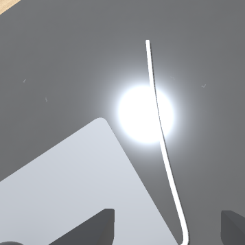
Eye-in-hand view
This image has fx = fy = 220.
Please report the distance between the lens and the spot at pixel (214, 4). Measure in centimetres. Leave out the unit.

30

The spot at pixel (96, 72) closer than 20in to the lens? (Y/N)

Y

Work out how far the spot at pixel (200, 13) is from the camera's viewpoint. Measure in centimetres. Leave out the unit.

30

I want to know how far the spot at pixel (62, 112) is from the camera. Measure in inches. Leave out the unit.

12

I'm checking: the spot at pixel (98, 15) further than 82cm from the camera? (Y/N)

N

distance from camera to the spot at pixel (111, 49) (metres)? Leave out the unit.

0.33

